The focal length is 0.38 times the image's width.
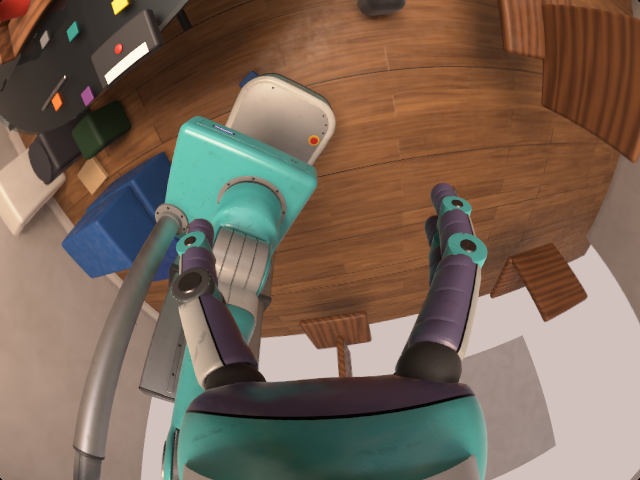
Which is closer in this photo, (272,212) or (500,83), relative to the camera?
(272,212)

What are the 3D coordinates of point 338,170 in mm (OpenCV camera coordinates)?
(106, -397, 1329)

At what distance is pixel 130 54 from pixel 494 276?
3.075m

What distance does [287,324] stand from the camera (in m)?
2.556

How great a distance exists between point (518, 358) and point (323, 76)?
6.443 m

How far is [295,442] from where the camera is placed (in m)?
0.028

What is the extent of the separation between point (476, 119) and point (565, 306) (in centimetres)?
122.0

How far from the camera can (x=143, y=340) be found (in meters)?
2.109

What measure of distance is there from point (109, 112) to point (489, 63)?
2093 mm

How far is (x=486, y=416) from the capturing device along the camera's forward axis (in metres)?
3.184

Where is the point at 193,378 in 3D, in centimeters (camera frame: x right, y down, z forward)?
(-13.2, 14.5, 19.7)

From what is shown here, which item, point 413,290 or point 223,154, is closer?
point 223,154

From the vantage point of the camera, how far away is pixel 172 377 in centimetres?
32.2

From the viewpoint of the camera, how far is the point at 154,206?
1.042 metres

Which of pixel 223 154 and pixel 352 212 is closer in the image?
pixel 223 154

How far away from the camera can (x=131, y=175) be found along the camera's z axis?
0.996m

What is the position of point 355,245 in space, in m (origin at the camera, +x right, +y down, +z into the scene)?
(0.259, 0.040, 1.742)

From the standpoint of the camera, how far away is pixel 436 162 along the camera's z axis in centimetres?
128.7

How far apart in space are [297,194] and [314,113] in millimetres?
592

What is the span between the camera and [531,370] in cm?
339.9

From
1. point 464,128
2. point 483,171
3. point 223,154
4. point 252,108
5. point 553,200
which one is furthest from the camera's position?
point 553,200

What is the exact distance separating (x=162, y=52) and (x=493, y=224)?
8.359 feet

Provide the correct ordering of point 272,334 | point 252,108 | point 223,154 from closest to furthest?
point 223,154
point 252,108
point 272,334
